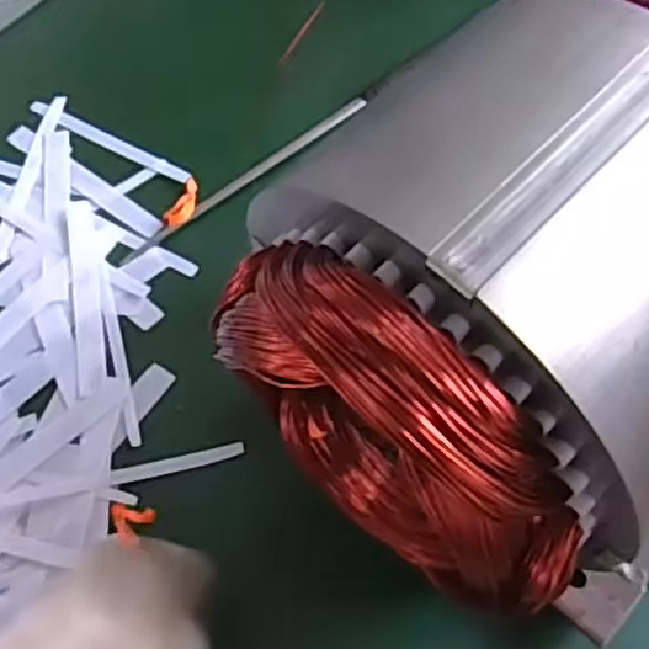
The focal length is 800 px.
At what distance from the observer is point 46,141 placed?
1.549 ft

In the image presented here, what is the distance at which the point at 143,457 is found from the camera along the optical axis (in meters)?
0.381

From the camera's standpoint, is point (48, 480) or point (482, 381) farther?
point (48, 480)

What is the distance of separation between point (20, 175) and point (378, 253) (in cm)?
32.1

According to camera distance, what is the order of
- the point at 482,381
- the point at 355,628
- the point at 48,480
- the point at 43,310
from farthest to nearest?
the point at 43,310 > the point at 48,480 > the point at 355,628 > the point at 482,381

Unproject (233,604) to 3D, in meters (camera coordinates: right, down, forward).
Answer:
(-0.036, 0.115, 0.333)

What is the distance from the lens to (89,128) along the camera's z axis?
47.7cm

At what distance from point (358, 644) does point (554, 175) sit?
8.64 inches

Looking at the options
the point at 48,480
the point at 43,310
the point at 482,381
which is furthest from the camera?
the point at 43,310

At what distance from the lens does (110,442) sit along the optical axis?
384 millimetres

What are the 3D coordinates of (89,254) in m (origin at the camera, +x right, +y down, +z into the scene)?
(-0.120, -0.036, 0.432)

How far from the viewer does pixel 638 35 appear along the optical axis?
0.212 m

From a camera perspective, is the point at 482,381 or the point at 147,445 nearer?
the point at 482,381

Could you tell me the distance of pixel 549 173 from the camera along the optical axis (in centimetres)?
19.3

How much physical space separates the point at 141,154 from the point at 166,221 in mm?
49

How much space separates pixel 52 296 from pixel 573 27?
0.971 ft

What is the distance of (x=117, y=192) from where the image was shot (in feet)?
1.480

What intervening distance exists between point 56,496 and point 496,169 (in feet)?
0.872

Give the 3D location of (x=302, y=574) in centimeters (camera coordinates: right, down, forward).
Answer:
(-0.8, 10.4, 33.6)

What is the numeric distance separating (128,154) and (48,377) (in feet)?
0.452

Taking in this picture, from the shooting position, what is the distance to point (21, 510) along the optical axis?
1.214 ft

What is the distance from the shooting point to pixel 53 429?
1.272 feet
